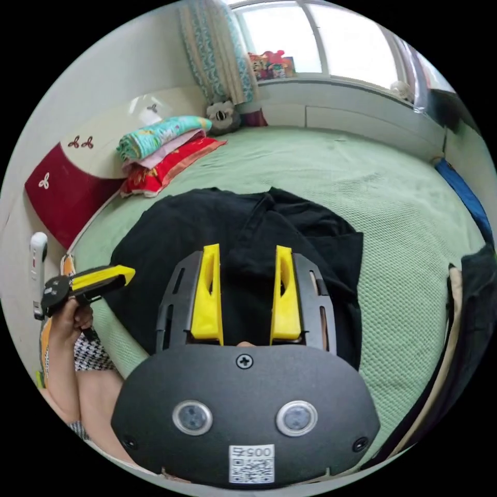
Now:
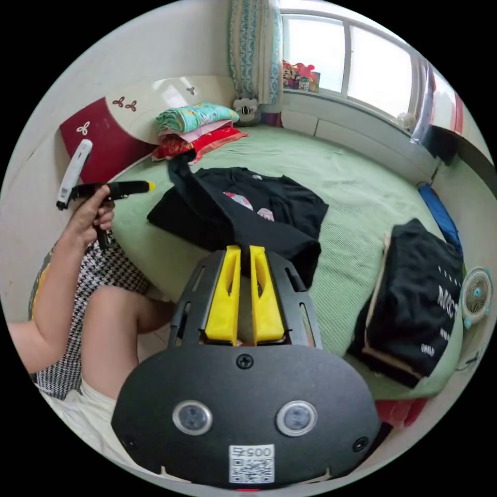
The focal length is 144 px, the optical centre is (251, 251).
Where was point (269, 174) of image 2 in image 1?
[251, 189]
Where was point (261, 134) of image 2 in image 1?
[242, 138]
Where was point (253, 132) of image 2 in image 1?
[233, 138]
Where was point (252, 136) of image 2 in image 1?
[232, 143]
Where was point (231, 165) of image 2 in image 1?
[199, 187]
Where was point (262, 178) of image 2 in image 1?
[238, 200]
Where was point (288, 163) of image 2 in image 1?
[278, 166]
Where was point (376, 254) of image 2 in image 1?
[438, 314]
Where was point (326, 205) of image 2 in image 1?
[358, 233]
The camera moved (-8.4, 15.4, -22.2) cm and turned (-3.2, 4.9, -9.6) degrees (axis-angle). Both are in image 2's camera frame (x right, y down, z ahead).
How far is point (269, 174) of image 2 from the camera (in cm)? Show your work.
Match in image 1: (251, 189)
Lens distortion: too large to triangulate
Estimated depth ≈ 60.3 cm
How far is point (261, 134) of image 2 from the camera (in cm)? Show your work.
Match in image 1: (242, 138)
Lens distortion: too large to triangulate
Estimated depth ≈ 107.3 cm
